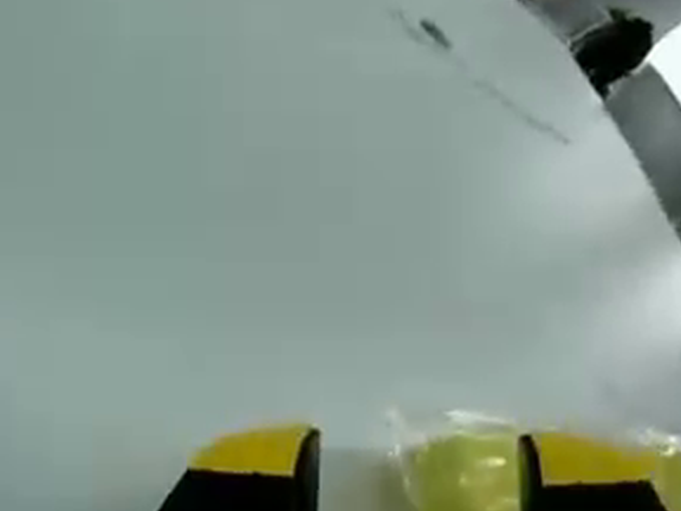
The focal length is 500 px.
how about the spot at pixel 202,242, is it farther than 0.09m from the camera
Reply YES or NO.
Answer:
YES
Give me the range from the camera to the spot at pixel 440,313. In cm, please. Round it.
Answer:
It's 24cm away.
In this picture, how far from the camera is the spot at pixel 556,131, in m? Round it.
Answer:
Estimated at 0.57m.
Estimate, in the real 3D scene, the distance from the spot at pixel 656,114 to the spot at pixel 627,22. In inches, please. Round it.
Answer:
Close to 102in.
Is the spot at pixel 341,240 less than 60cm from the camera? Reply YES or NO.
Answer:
YES
